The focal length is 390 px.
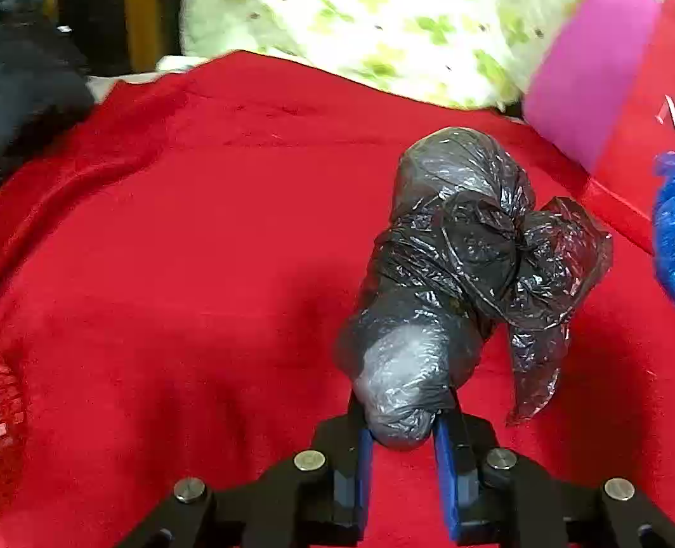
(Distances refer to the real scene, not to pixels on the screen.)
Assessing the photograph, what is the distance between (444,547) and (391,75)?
869 mm

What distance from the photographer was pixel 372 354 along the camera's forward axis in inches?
3.59

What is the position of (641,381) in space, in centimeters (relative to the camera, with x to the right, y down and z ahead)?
(26.9, 9.7, 26.2)

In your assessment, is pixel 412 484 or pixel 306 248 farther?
pixel 306 248

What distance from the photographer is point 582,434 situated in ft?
0.768

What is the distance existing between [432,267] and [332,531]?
6.7cm

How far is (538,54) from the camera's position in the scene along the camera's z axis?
716 mm

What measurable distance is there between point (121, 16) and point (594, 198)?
1104 mm

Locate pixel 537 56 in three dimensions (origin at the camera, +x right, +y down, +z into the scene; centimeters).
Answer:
(44.6, -52.3, 72.4)

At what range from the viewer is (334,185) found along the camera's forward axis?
18.57 inches

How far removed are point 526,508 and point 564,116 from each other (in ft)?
2.237

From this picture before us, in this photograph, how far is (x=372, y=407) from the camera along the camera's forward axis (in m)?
0.088

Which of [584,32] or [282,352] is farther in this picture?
[584,32]

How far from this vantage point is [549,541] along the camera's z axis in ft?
0.151

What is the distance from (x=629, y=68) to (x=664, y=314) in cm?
35.9

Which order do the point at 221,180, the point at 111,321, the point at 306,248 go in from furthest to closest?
the point at 221,180, the point at 306,248, the point at 111,321

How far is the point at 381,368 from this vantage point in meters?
0.089

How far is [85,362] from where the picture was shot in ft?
0.942

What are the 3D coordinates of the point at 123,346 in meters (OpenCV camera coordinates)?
(-0.189, 0.060, 0.300)

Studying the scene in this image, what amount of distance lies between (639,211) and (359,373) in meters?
0.486

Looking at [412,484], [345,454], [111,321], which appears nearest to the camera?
[345,454]

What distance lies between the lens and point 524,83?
0.788m

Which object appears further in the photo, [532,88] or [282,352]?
[532,88]
